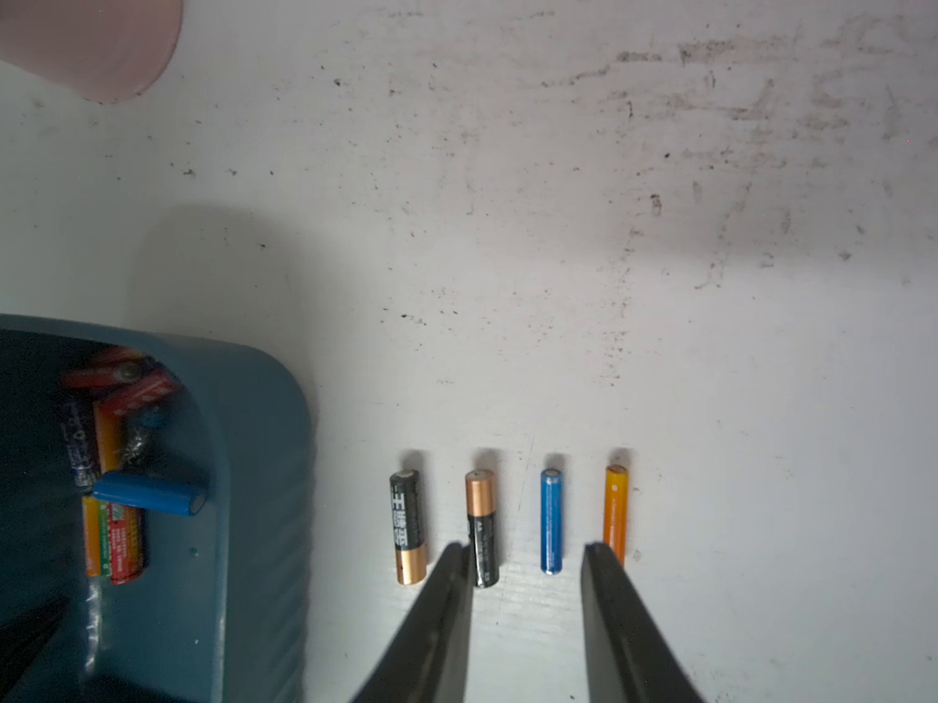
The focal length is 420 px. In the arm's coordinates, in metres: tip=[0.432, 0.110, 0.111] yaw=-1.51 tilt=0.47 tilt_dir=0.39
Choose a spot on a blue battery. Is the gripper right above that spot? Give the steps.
Blue battery: at (551, 477)
Where the gripper would land: (554, 439)
Error right in the picture ≈ -0.002 m
Error up in the picture ≈ -0.014 m
Picture right, in the arm's axes = (cos(yaw), sin(yaw)) = (cos(-1.51), sin(-1.51)) = (0.061, -0.998)
Picture up, in the arm's axes = (-sin(yaw), cos(yaw)) = (0.998, 0.061)
Move = error right × picture right + error up × picture up = -0.002 × (0.061, -0.998) + (-0.014) × (0.998, 0.061) = (-0.014, 0.001) m
Goal = tip + move = (0.432, 0.110) + (-0.014, 0.001) = (0.418, 0.111) m
Length of the move = √((-0.014)² + 0.001²) = 0.014 m
Lined up (within 0.02 m)? 0.014 < 0.02, so yes
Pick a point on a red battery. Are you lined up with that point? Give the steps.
Red battery: at (133, 397)
Where the gripper would land: (554, 439)
Error right in the picture ≈ -0.224 m
Error up in the picture ≈ 0.013 m
Picture right, in the arm's axes = (cos(yaw), sin(yaw)) = (cos(-1.51), sin(-1.51)) = (0.061, -0.998)
Picture up, in the arm's axes = (-sin(yaw), cos(yaw)) = (0.998, 0.061)
Move = error right × picture right + error up × picture up = -0.224 × (0.061, -0.998) + 0.013 × (0.998, 0.061) = (-0.001, 0.224) m
Goal = tip + move = (0.432, 0.110) + (-0.001, 0.224) = (0.431, 0.334) m
Length of the move = √((-0.001)² + 0.224²) = 0.224 m
Lined up (within 0.02 m)? 0.224 ≥ 0.02, so no
